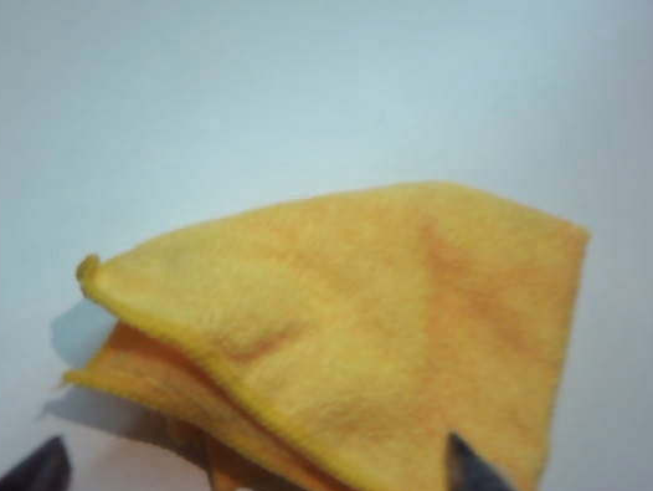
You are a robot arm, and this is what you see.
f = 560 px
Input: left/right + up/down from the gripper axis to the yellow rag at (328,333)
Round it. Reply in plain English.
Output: The in-plane displacement from the gripper axis to the yellow rag at (328,333) amounts to 1 centimetre to the right and 3 centimetres down.
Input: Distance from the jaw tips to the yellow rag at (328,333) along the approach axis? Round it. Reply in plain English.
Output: Depth-wise, along the approach, the yellow rag at (328,333) lies in front of the fingers by 7 centimetres.
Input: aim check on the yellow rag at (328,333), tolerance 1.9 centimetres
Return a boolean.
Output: false
